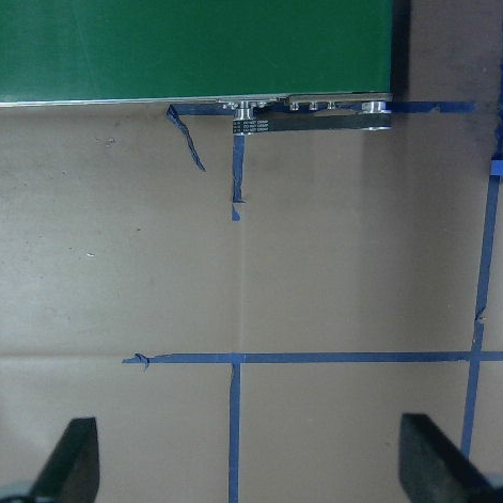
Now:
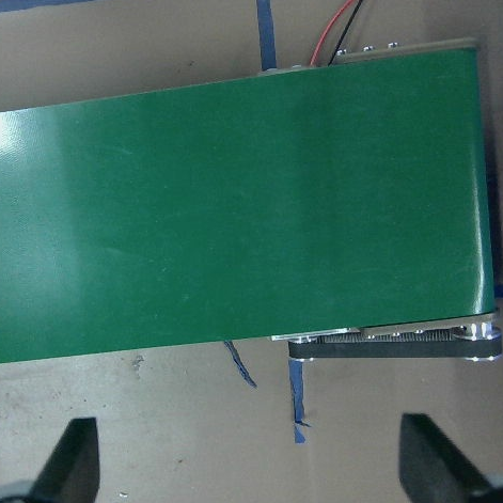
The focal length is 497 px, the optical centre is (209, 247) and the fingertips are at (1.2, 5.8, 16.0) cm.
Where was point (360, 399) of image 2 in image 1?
[287, 187]
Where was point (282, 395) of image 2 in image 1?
[225, 180]
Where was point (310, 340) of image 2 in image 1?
[249, 110]
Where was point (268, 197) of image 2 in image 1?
out of view
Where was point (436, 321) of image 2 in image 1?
[345, 94]
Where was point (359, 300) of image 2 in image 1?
[288, 63]
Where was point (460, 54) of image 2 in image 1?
out of view
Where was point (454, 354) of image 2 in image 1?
[356, 123]
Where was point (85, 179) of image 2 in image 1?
out of view
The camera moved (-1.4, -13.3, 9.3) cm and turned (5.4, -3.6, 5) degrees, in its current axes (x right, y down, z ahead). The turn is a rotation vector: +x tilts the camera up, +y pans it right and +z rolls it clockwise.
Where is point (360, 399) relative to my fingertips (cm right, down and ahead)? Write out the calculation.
Same point in image 1: (287, 187)
Lens distortion: small
Corrected for the turn = (287, 187) rotated by (-5.4, 3.6, -5) degrees = (315, 226)
Parallax in y = 226 - 399 = -173 px
Pixels from centre = 226 - 247 = -21 px
Depth = (focal length * move down - pixels from centre * move ahead) / parallax = (497 * (-13.3) - (-21) * 9.3) / (-173) = (-6610.1 - (-195.3)) / (-173) = -6414.8 / (-173) = 37.1 cm
Right of the camera = (x - centre x) * depth / focal length = (360 - 209) * 37.1 / 497 = 11.3 cm
Down from the camera = (y - centre y) * depth / focal length = (399 - 247) * 37.1 / 497 = 11.3 cm
Offset = (right, down, depth) - fingertips = (11.3, 11.3, 37.1) - (1.2, 5.8, 16.0) = (10.1, 5.5, 21.1) cm
Is that point where the fingertips would close? no
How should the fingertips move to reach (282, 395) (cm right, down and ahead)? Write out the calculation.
Same point in image 1: (225, 180)
Lens distortion: small
Corrected for the turn = (225, 180) rotated by (-5.4, 3.6, -5) degrees = (252, 225)
Parallax in y = 225 - 395 = -170 px
Pixels from centre = 225 - 247 = -22 px
Depth = (focal length * move down - pixels from centre * move ahead) / parallax = (497 * (-13.3) - (-22) * 9.3) / (-170) = (-6610.1 - (-204.6)) / (-170) = -6405.5 / (-170) = 37.7 cm
Right of the camera = (x - centre x) * depth / focal length = (282 - 209) * 37.7 / 497 = 5.5 cm
Down from the camera = (y - centre y) * depth / focal length = (395 - 247) * 37.7 / 497 = 11.2 cm
Offset = (right, down, depth) - fingertips = (5.5, 11.2, 37.7) - (1.2, 5.8, 16.0) = (4.3, 5.4, 21.7) cm
Is that point where the fingertips would close? no
